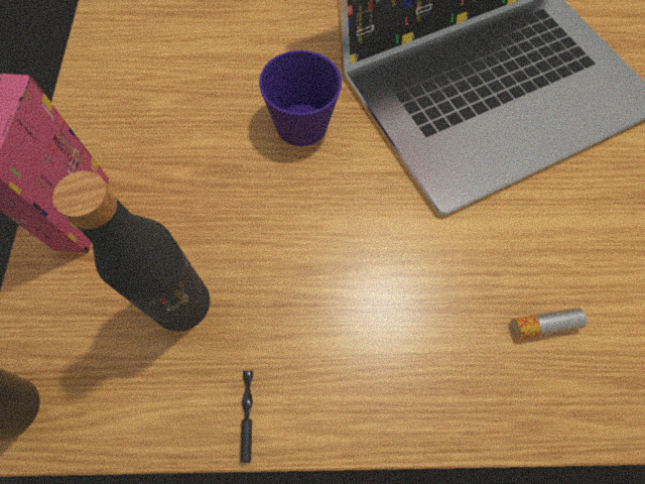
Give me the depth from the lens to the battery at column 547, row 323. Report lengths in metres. 0.461 m
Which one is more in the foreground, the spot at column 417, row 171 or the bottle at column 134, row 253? the bottle at column 134, row 253
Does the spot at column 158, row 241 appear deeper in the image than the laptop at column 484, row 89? no
